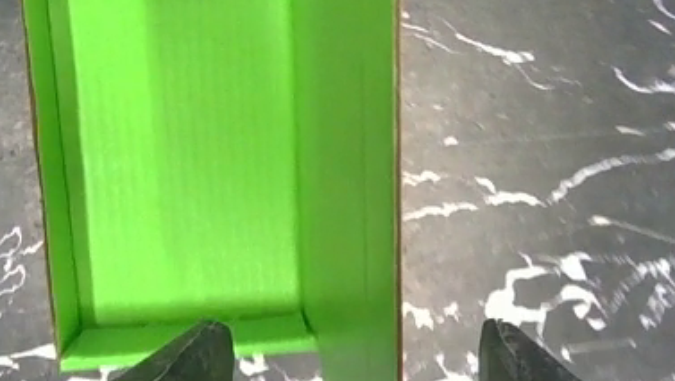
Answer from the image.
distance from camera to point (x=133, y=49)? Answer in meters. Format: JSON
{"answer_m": 0.254}
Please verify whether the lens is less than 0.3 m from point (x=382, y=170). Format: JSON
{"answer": true}
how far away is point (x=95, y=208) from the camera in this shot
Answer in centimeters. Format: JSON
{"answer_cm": 26.1}
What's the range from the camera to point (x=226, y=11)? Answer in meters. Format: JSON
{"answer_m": 0.255}
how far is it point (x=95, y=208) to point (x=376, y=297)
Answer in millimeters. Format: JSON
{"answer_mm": 134}
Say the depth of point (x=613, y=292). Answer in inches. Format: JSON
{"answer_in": 11.1}
